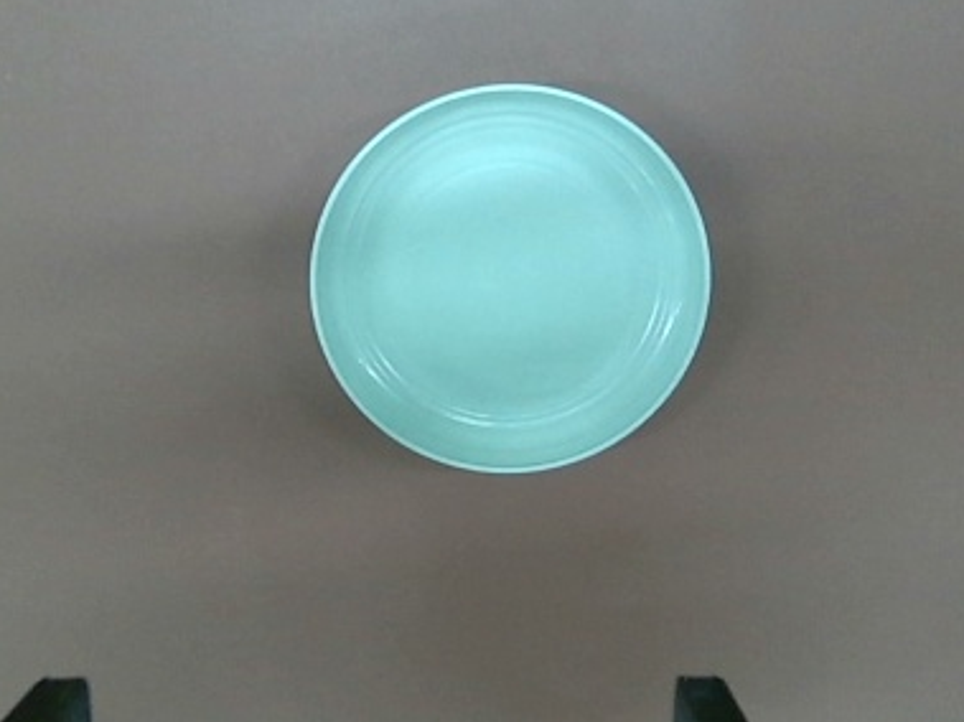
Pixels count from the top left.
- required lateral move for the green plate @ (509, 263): right
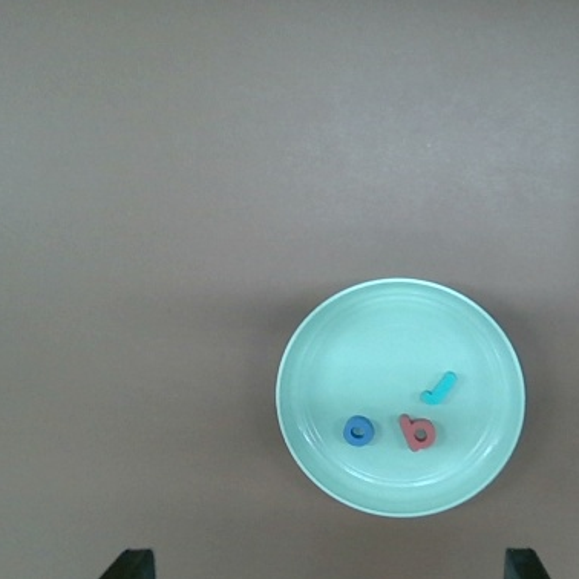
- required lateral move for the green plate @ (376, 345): right
